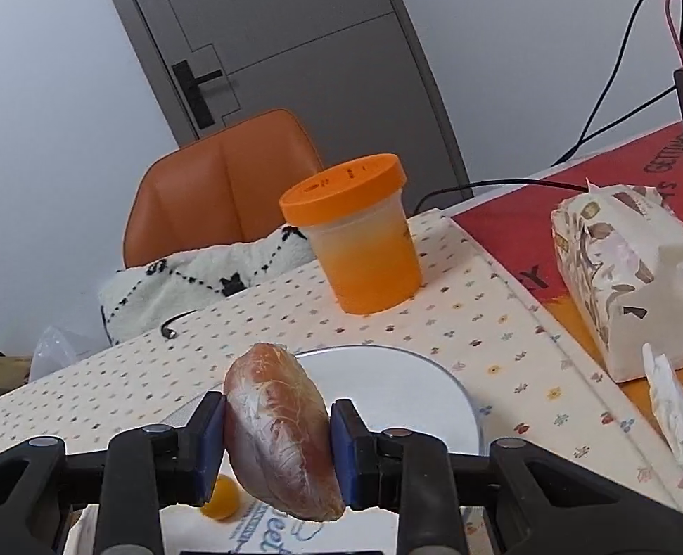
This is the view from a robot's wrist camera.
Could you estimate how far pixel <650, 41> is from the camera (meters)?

From where the picture was taken, pixel <650, 41> is about 0.676 meters away.

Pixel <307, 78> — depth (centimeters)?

The distance from the camera to pixel <307, 78> is 163.7 centimeters.

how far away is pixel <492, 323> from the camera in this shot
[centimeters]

Pixel <492, 323> appears at a camera distance of 33.4 centimeters.

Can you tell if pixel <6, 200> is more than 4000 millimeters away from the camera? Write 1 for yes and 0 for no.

0

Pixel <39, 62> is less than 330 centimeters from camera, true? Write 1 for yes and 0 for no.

1

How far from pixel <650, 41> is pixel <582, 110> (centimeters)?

Measured point to point, pixel <582, 110> and pixel <650, 41> are 30.0 centimeters apart.

